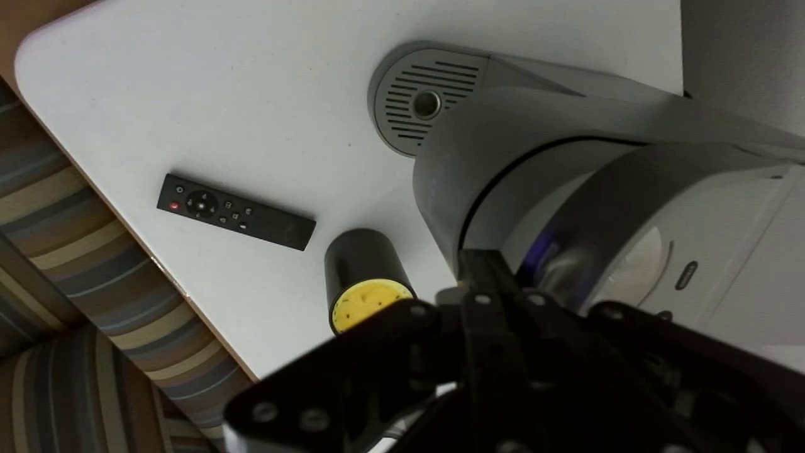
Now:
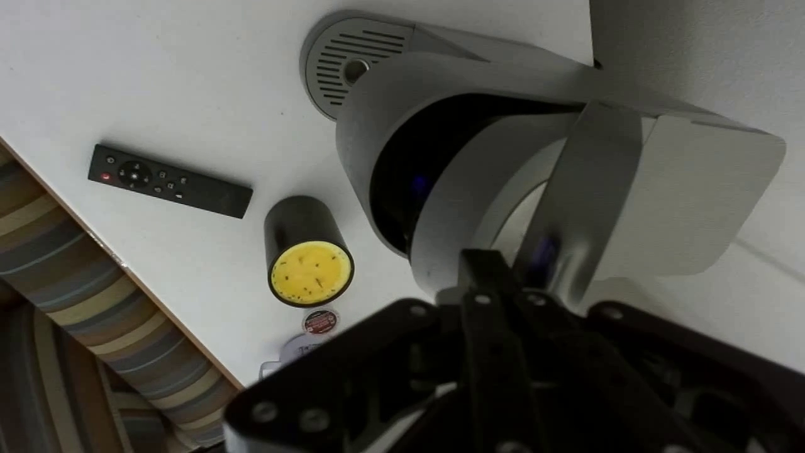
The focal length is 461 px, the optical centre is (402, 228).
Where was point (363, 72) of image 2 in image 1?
[435, 104]
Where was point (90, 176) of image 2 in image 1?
[159, 205]
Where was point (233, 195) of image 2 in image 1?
[296, 226]
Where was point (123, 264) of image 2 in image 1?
[184, 292]
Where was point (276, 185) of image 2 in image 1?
[339, 217]
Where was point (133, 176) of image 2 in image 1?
[200, 206]
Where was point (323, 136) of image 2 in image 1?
[388, 169]
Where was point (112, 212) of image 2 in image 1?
[177, 241]
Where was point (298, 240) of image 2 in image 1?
[362, 276]
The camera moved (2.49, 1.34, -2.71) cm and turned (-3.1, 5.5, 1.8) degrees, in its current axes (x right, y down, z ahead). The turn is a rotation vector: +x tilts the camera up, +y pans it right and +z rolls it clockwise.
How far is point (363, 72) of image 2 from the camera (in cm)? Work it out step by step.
In image 1: (435, 104)
Lens distortion: small
Without the rotation = (435, 104) rotated by (3.1, -5.5, -1.8) degrees = (386, 77)
Shift in x = 386 - 363 = 23 px
Pixels from centre = 386 - 402 = -16 px
Depth = (focal length · move right - pixels from centre · move ahead) / shift = (461 · 2.49 - (-16) · (-2.71)) / 23 = (1147.89 - 43.36) / 23 = 1104.53 / 23 = 48.0 cm
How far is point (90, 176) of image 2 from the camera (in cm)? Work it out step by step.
In image 1: (159, 205)
Lens distortion: small
Without the rotation = (159, 205) rotated by (3.1, -5.5, -1.8) degrees = (97, 187)
Shift in y = 187 - 176 = 11 px
Pixels from centre = 187 - 228 = -41 px
Depth = (focal length · move down - pixels from centre · move ahead) / shift = (461 · 1.34 - (-41) · (-2.71)) / 11 = (617.74 - 111.11) / 11 = 506.63 / 11 = 46.1 cm
